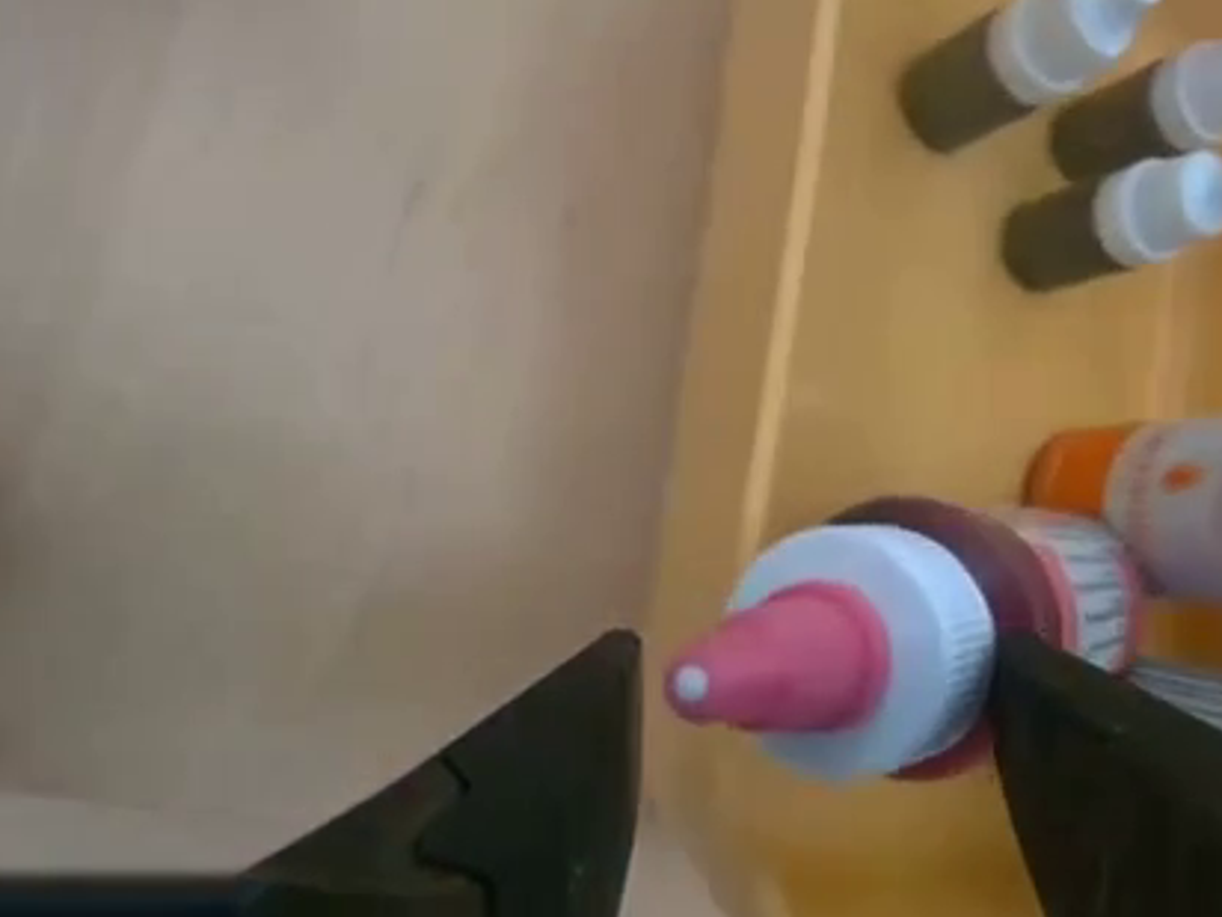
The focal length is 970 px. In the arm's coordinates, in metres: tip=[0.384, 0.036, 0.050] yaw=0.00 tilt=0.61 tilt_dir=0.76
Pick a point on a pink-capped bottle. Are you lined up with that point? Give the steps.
Pink-capped bottle: pixel (864, 654)
Where the gripper would land if lowered straight down: (804, 692)
Offset right in the image ≈ -0.004 m
Offset up in the image ≈ 0.005 m
Image right, in the arm's axes = (cos(yaw), sin(yaw)) = (cos(0.00), sin(0.00)) = (1.000, 0.000)
Image up, in the arm's axes = (-sin(yaw), cos(yaw)) = (0.000, 1.000)
Move = offset right × image right + offset up × image up = -0.004 × (1.000, 0.000) + 0.005 × (0.000, 1.000) = (-0.004, 0.005) m
Target = tip + move = (0.384, 0.036) + (-0.004, 0.005) = (0.380, 0.041) m
Length of the move = √((-0.004)² + 0.005²) = 0.006 m
Lined up (within 0.02 m)? 0.006 < 0.02, so yes
